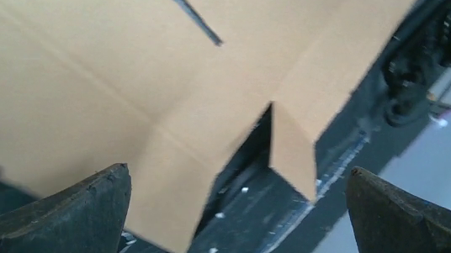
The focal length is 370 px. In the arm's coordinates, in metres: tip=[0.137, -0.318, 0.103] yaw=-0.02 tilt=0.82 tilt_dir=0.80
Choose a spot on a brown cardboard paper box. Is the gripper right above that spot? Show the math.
Brown cardboard paper box: at (61, 74)
Going straight down, the gripper lands at: (150, 122)
Offset right in the picture ≈ -0.045 m
Offset up in the picture ≈ 0.033 m
Picture right, in the arm's axes = (cos(yaw), sin(yaw)) = (cos(-0.02), sin(-0.02)) = (1.000, -0.020)
Picture up, in the arm's axes = (-sin(yaw), cos(yaw)) = (0.020, 1.000)
Move = offset right × picture right + offset up × picture up = -0.045 × (1.000, -0.020) + 0.033 × (0.020, 1.000) = (-0.044, 0.034) m
New position = tip + move = (0.137, -0.318) + (-0.044, 0.034) = (0.093, -0.284) m
Length of the move = √((-0.044)² + 0.034²) = 0.056 m
Lined up (within 0.02 m)? 0.056 ≥ 0.02, so no
